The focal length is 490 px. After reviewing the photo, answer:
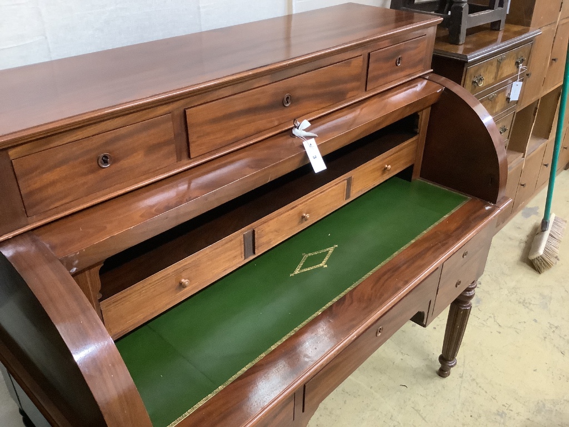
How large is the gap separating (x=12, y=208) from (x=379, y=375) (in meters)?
1.63

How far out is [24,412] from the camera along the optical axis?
4.47ft

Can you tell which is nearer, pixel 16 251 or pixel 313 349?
pixel 16 251

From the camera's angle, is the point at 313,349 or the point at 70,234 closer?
the point at 70,234

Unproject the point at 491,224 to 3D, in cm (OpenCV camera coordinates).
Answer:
(68, 4, 159)

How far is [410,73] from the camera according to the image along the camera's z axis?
58.4 inches

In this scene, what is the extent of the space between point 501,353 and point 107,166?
1.88 meters

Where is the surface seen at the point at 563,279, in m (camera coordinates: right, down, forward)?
(1.45, 0.34, 2.53)

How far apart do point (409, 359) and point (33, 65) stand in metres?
1.75

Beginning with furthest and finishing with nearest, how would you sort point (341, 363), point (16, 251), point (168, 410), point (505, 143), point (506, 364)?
point (505, 143), point (506, 364), point (341, 363), point (168, 410), point (16, 251)

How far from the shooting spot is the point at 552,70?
251 centimetres

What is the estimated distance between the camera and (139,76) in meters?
1.00

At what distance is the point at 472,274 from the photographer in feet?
5.39

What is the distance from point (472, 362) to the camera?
2.05m

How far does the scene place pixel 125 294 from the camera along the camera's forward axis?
0.98 m

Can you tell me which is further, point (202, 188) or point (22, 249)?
point (202, 188)

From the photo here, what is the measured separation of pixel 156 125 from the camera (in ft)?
2.98

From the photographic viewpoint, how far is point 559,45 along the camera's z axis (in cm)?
247

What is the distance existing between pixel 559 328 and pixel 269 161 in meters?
1.84

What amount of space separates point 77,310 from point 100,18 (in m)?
0.86

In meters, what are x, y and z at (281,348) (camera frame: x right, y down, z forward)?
(-0.01, 0.28, 1.03)

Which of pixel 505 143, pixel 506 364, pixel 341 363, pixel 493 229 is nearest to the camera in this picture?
pixel 341 363

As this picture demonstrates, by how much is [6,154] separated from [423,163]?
4.44ft
